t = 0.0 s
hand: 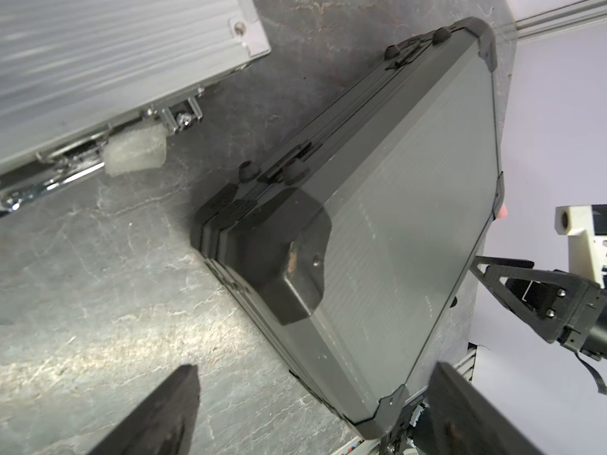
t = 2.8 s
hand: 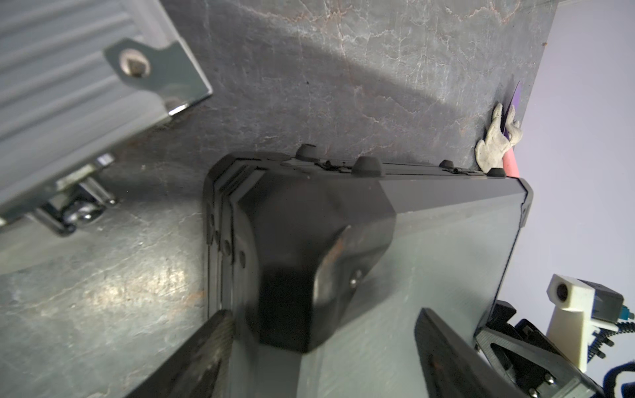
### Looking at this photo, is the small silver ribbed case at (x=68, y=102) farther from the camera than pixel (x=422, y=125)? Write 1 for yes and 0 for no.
0

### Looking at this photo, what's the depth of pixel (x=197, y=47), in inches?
4.6 inches

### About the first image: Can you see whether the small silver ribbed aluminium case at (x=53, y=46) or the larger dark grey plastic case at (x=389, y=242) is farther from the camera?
the larger dark grey plastic case

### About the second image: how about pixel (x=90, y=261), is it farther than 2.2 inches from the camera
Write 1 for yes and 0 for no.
1

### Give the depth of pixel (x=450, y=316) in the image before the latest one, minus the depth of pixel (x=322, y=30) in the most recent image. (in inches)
16.2 inches

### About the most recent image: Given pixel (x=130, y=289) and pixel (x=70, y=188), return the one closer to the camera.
pixel (x=70, y=188)

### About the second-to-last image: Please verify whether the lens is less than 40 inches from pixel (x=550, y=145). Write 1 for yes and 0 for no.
1

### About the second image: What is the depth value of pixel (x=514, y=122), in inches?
17.3 inches

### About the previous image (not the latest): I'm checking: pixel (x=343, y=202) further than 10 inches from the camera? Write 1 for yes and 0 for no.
0

